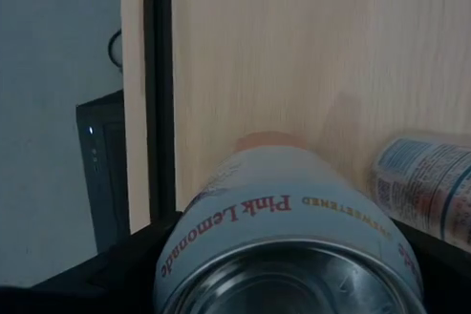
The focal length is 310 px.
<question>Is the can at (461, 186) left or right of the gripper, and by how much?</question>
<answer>right 6.7 centimeters</answer>
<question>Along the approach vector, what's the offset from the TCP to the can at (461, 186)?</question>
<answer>0.6 centimeters</answer>
